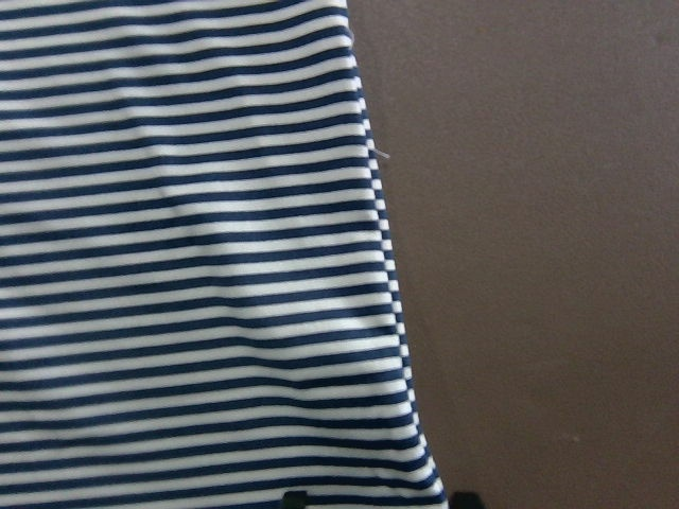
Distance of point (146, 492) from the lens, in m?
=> 0.142
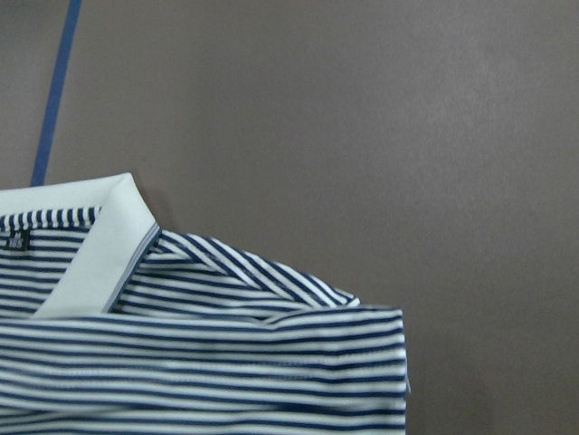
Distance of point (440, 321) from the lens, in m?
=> 0.207
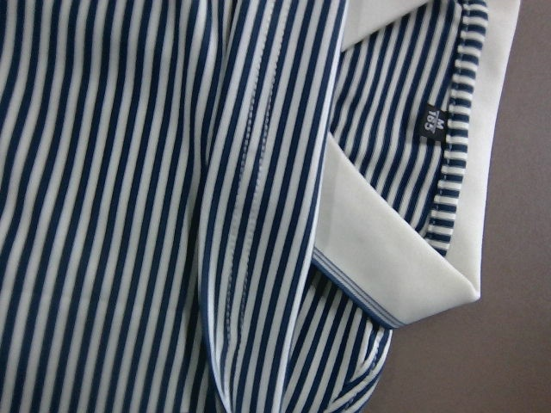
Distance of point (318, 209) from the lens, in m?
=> 0.153
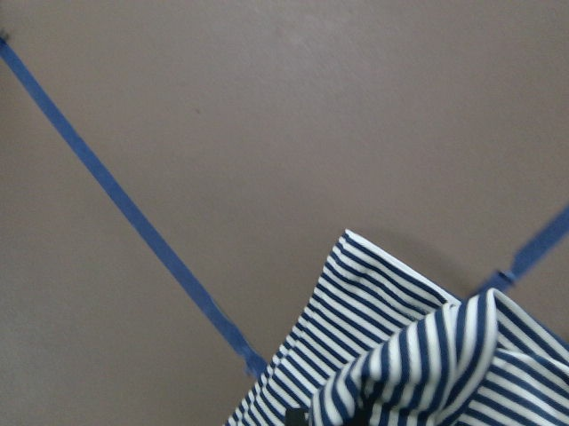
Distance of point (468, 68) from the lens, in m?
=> 0.221
